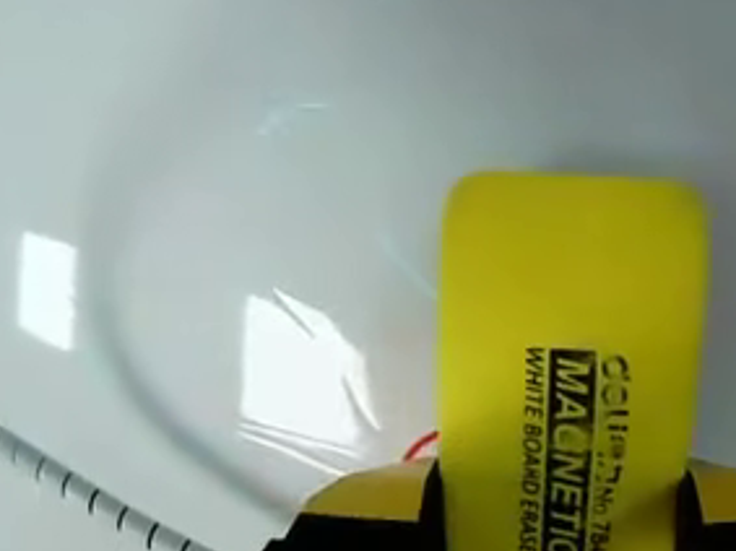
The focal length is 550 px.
<question>How far from the camera would you say the yellow eraser at (573, 401) is? Answer in a sentence.</question>
<answer>The camera is 8.5 cm from the yellow eraser at (573, 401).</answer>
<question>What's the distance to point (131, 157) from the camera position? Answer in a sentence.</question>
<answer>The camera is 16.5 cm from point (131, 157).</answer>
<question>dist point (435, 292) to the yellow eraser at (573, 401)? Tell me briefly.</question>
<answer>approx 5.0 cm</answer>
<question>Give the 3D distance separating point (511, 385) and point (643, 94). Tell me briefly.</question>
<answer>Roughly 7.5 cm.</answer>
<question>How far off is point (656, 352) from whoever took this picture? Answer in a sentence.</question>
<answer>It's roughly 8.1 cm from the lens.</answer>
<question>How much farther from the viewer is point (149, 518) than point (680, 217)? Answer in a sentence.</question>
<answer>That's about 8.9 cm.</answer>
